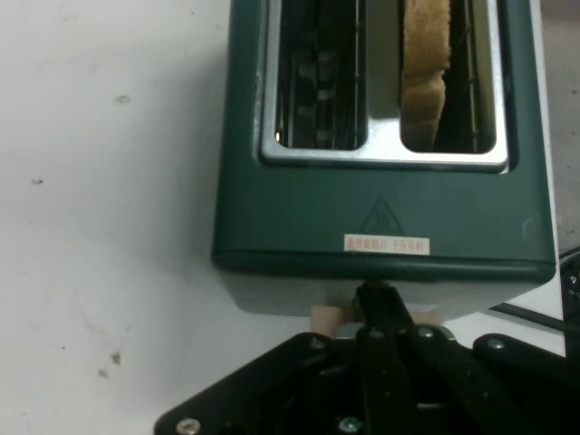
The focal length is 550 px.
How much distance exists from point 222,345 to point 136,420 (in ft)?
0.217

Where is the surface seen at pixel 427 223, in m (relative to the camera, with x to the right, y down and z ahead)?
(0.051, 0.002, 0.203)

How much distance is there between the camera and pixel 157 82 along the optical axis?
1.281ft

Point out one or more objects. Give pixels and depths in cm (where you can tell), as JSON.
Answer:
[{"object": "beige lever", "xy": [323, 318]}, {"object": "bread", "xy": [426, 72], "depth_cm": 21.1}, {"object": "toaster", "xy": [300, 218], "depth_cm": 20.4}]

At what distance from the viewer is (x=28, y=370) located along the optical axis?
1.115 ft

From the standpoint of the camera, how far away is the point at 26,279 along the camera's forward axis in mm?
355

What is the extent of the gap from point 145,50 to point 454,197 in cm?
27.7

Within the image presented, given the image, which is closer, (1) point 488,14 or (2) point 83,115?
(1) point 488,14

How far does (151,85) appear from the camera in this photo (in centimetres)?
39.0

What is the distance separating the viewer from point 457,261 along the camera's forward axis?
20.0cm

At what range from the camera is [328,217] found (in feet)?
0.669

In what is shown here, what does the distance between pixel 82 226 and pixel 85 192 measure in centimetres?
2.3

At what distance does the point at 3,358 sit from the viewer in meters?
0.342

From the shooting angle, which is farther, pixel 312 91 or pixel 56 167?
pixel 56 167

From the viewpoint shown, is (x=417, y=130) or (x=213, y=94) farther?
(x=213, y=94)

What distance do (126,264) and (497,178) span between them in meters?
0.241

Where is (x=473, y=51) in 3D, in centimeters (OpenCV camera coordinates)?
(7.7, -7.0, 23.3)

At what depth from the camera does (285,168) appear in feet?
0.688
